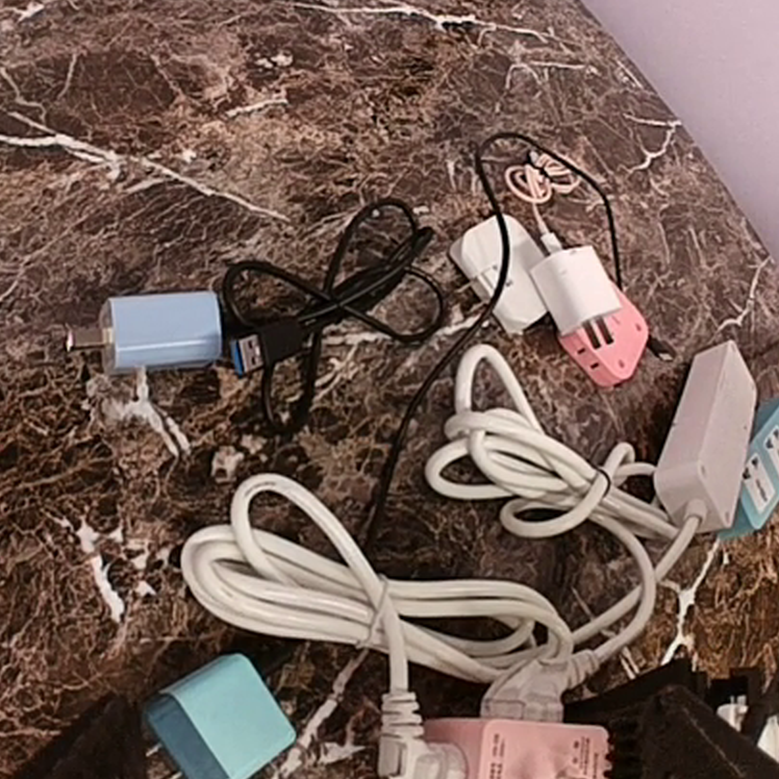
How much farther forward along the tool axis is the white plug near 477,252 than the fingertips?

30.3 cm

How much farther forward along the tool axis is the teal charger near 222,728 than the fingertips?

7.5 cm

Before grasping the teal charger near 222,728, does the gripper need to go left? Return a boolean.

true

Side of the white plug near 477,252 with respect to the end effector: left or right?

right

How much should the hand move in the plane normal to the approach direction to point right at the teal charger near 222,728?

left 6.0 cm; down 10.4 cm

